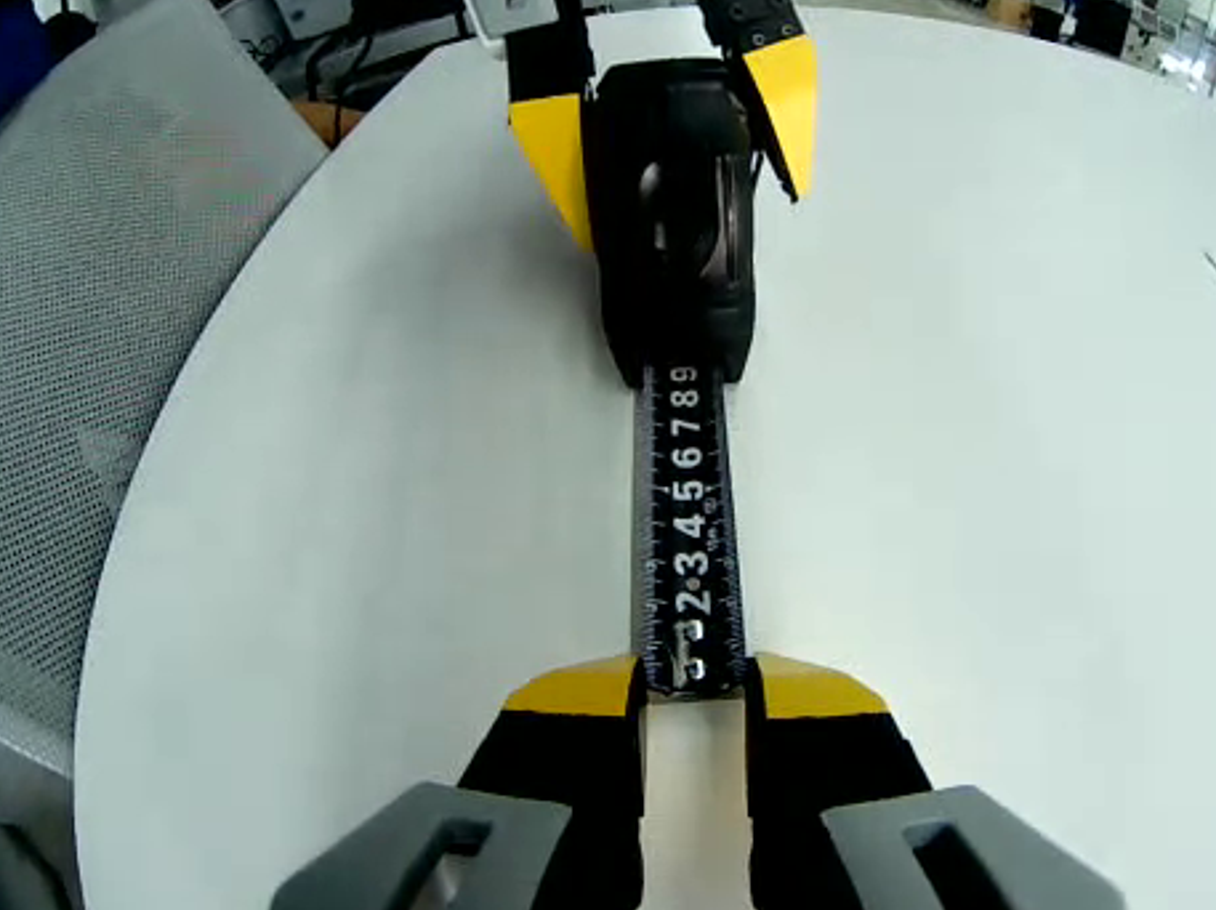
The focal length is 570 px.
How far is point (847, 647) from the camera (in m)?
0.127
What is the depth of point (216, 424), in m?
0.181
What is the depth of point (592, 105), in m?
0.144
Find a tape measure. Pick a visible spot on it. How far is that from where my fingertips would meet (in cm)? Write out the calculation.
Where the fingertips would meet: pixel (696, 653), depth: about 12.5 cm
Tape measure: pixel (685, 498), depth: about 13.8 cm
Forward = object depth - fingertip depth = 13.8 - 12.5 = 1.3 cm
Right of the fingertips: about -0.3 cm
Down from the fingertips: about -3.6 cm
Distance = sqrt(forward^2 + right^2 + down^2) = sqrt(1.3^2 + (-0.3)^2 + (-3.6)^2) = 3.8 cm
